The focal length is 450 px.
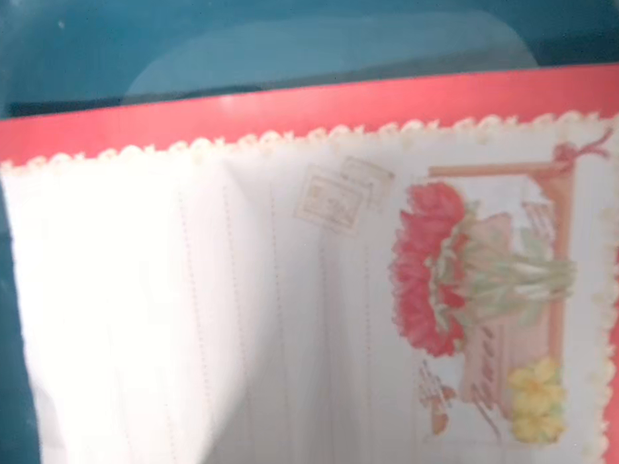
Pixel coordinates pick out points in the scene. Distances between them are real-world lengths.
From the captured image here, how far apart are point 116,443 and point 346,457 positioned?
0.047 metres

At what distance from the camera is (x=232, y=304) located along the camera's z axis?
86 mm

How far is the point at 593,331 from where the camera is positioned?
0.259 ft

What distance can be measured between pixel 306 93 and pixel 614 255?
0.061 m

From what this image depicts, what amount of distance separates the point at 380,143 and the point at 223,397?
0.054m

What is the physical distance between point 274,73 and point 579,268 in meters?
0.064

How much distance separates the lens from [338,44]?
3.20 inches

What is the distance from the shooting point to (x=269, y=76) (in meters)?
0.083

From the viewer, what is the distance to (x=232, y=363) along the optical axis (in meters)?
0.087

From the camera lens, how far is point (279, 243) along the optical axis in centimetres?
8.4

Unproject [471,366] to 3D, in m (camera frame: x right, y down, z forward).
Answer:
(0.031, 0.024, 0.082)

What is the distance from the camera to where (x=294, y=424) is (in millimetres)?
86

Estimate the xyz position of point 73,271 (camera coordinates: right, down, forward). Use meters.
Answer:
(-0.045, 0.007, 0.089)

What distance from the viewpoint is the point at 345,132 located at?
8.0 cm

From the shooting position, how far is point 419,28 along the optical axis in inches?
3.15

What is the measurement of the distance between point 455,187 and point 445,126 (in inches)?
0.40

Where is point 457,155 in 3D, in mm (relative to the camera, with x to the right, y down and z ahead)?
(26, -12, 78)

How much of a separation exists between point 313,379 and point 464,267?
0.035 m
